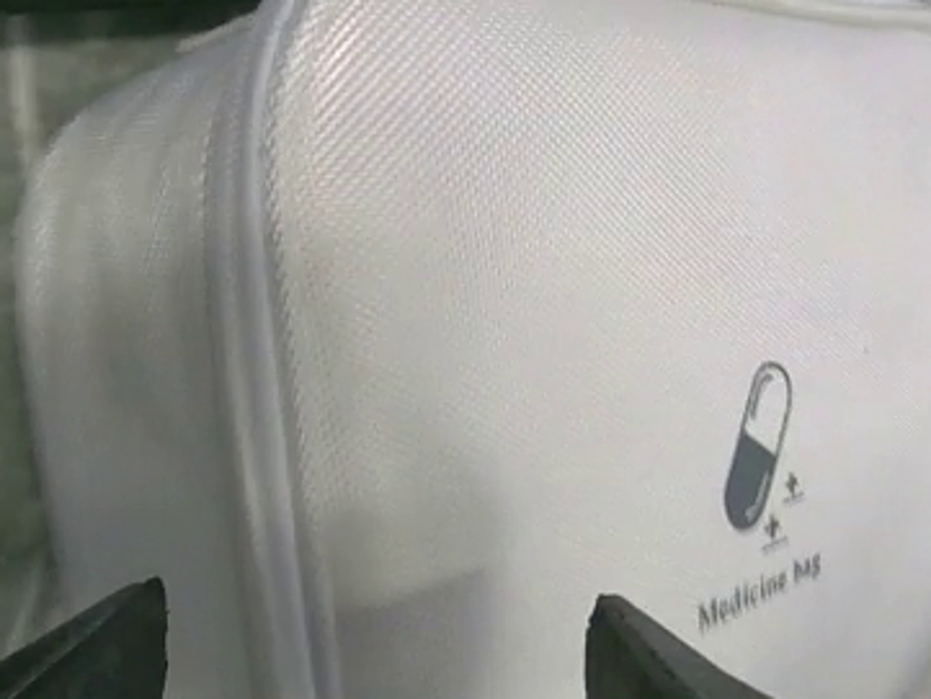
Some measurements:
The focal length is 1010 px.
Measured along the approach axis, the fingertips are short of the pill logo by 80 mm.
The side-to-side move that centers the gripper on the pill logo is 85 mm to the right.
